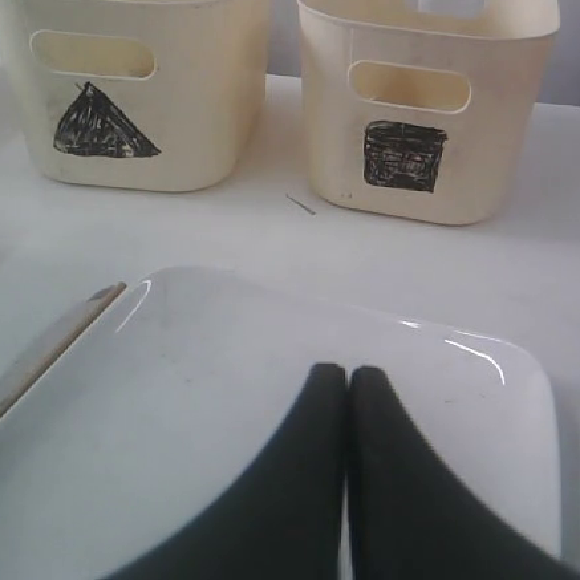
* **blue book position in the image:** blue book not visible
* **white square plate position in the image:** [191, 396]
